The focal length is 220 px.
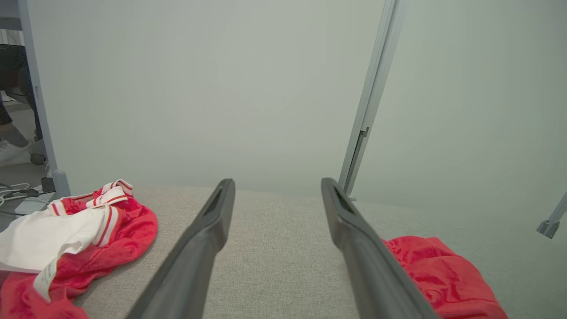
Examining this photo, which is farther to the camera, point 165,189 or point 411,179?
point 411,179

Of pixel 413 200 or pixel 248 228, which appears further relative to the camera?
pixel 413 200

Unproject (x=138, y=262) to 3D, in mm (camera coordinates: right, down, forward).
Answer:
(-178, 113, 261)

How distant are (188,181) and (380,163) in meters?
0.686

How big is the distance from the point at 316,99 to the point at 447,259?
0.550m

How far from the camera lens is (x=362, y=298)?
0.063 meters

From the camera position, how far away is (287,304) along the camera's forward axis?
0.235m

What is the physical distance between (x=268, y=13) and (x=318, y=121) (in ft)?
1.104

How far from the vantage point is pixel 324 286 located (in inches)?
10.27

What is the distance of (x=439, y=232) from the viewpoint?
0.419 m

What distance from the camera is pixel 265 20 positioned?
1.946ft

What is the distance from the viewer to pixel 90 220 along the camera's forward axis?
24.2 centimetres

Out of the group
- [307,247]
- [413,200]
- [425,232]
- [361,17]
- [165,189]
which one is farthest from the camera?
[413,200]

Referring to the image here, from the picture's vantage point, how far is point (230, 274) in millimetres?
261

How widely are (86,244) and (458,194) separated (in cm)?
110.9

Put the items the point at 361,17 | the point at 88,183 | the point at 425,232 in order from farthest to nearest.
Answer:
the point at 88,183, the point at 361,17, the point at 425,232

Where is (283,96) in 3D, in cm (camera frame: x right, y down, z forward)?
(0.1, -22.7, 67.3)

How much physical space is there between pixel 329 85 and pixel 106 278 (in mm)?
674

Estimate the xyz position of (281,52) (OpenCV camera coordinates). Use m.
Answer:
(-0.004, -0.341, 0.628)

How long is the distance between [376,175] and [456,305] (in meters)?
0.639

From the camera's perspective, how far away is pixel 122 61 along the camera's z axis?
598mm

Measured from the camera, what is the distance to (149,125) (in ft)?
2.203

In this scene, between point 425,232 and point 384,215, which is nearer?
point 425,232
